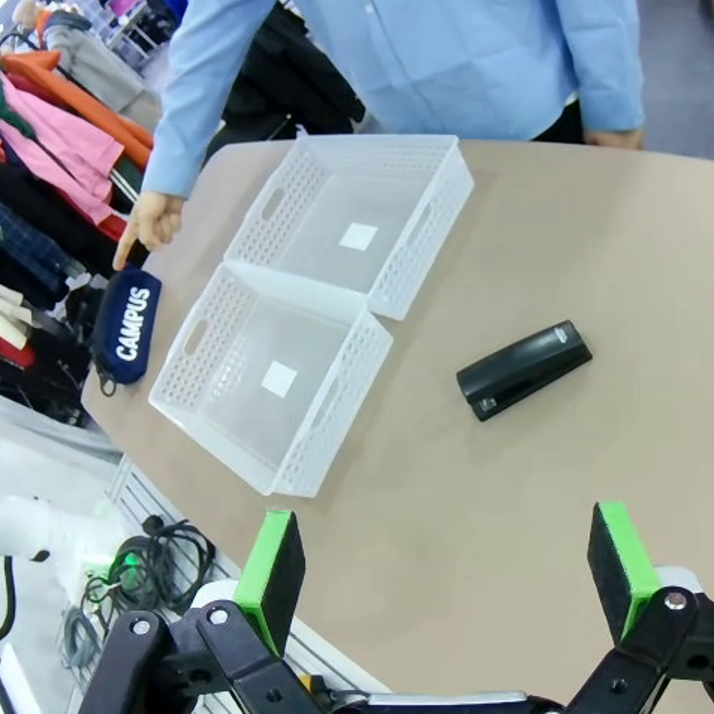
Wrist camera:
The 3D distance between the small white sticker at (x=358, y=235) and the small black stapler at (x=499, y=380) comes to 33 cm.
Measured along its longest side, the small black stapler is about 11 cm.
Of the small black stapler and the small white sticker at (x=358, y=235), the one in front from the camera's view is the small black stapler.
